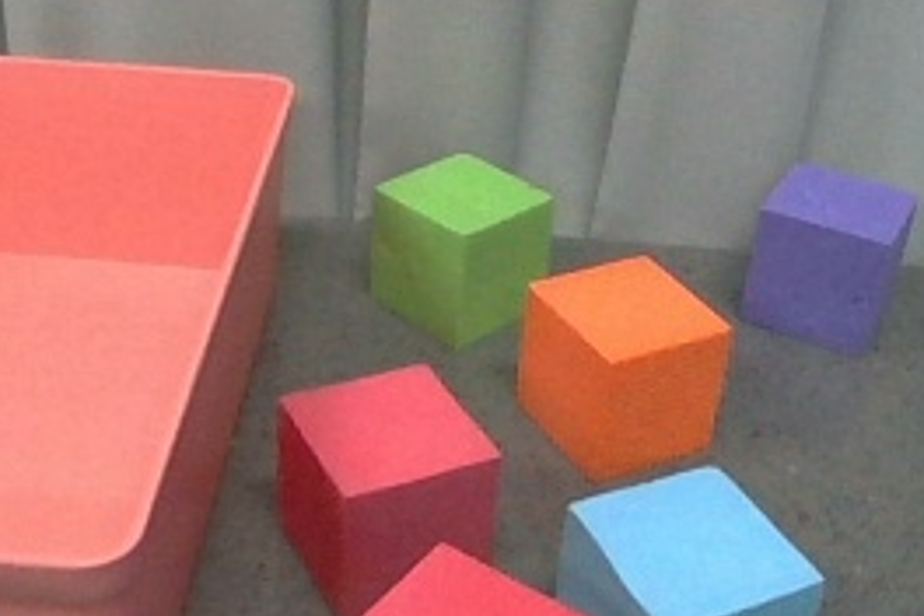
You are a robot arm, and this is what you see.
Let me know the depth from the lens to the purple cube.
The depth is 633 mm.

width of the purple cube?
About 65 mm.

